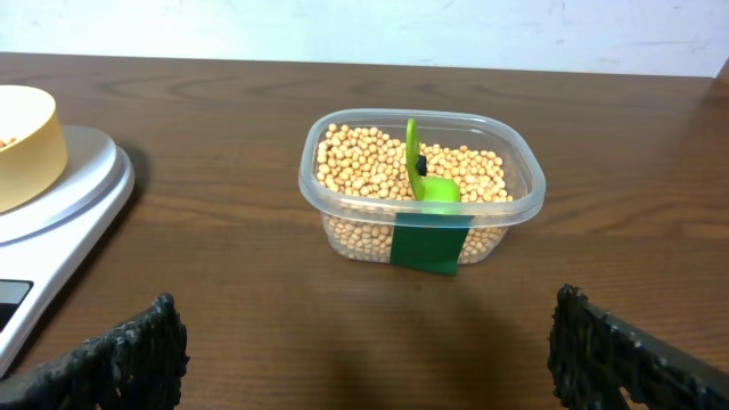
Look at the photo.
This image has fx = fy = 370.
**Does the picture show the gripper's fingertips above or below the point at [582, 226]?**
Below.

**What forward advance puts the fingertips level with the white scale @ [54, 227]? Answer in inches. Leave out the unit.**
6.0

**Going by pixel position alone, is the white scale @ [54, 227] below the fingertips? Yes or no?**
No.

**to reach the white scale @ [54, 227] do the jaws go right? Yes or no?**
No.

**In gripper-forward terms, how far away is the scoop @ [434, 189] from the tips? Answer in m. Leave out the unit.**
0.145

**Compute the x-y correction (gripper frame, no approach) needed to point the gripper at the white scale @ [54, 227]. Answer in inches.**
8.5 to the left; 2.0 down

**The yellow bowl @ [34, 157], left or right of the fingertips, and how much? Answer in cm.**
21.4 to the left

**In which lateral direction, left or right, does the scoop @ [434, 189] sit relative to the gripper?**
right

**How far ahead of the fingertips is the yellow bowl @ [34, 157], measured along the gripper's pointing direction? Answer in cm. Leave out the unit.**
15.6

